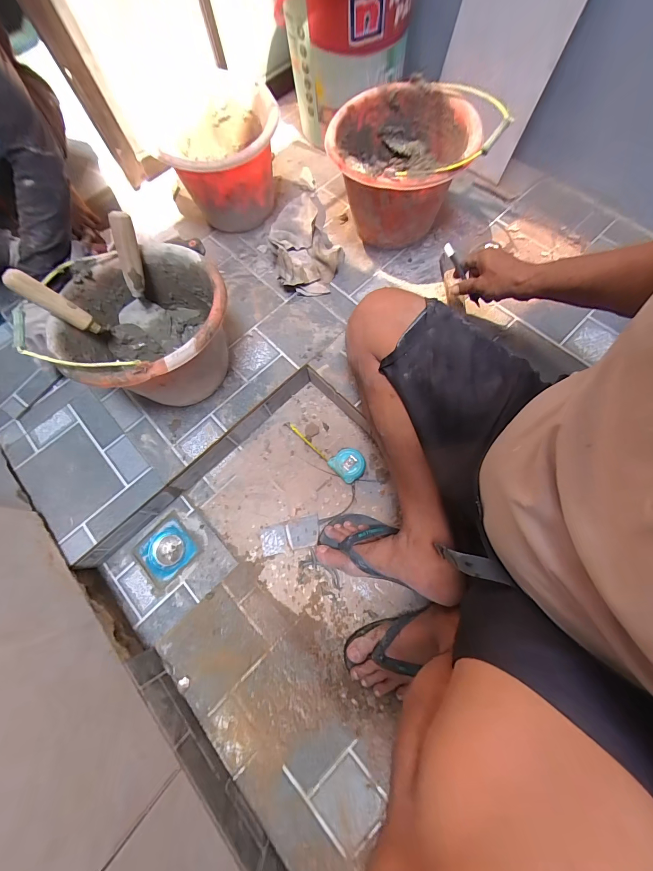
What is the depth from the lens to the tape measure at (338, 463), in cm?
71.3
